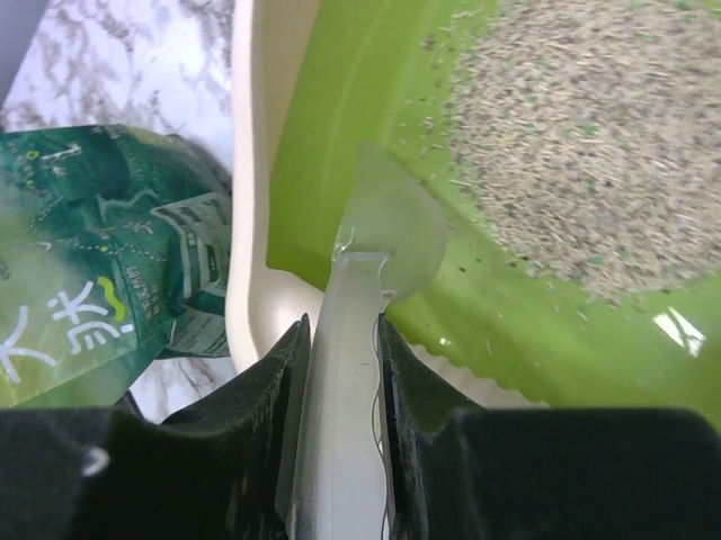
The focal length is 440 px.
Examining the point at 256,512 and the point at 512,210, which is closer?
the point at 256,512

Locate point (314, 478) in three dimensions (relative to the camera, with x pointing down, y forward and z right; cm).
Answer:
(4.9, 10.5, -1.2)

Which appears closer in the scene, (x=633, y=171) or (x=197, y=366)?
(x=633, y=171)

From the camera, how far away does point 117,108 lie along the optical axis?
45.0 centimetres

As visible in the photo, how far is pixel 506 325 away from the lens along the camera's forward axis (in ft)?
0.844

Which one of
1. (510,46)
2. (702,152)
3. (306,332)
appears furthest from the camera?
(510,46)

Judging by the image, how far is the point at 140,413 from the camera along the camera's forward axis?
424 mm

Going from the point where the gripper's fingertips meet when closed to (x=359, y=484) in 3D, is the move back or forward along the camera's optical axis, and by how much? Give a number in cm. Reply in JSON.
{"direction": "back", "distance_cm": 4.4}

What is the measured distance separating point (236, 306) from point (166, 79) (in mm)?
301

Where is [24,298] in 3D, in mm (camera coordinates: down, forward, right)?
(12, 201, -156)

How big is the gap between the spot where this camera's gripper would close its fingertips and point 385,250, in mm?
43

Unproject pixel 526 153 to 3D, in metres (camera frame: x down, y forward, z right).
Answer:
(-0.068, 0.253, 0.094)

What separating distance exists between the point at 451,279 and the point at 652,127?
0.132 meters

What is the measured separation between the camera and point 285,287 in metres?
0.228

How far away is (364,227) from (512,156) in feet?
0.419

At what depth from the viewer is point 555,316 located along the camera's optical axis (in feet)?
0.801

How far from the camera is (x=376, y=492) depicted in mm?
104

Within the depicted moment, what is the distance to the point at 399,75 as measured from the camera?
28.6cm

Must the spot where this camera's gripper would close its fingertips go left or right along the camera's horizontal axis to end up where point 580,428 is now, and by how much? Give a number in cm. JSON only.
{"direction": "right", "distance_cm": 2.3}

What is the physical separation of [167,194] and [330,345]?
19.5 cm

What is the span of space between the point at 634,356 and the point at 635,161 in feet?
0.329

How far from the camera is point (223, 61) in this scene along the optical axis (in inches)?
14.77

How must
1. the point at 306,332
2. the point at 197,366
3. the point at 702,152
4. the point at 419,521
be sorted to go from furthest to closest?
the point at 197,366 > the point at 702,152 > the point at 306,332 > the point at 419,521

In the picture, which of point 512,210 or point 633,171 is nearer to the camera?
point 633,171

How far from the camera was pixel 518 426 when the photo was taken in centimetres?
3.3

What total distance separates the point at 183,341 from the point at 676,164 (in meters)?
0.288

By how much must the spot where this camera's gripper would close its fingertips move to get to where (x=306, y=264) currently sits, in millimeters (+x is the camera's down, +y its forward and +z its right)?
(-24, 116, -28)
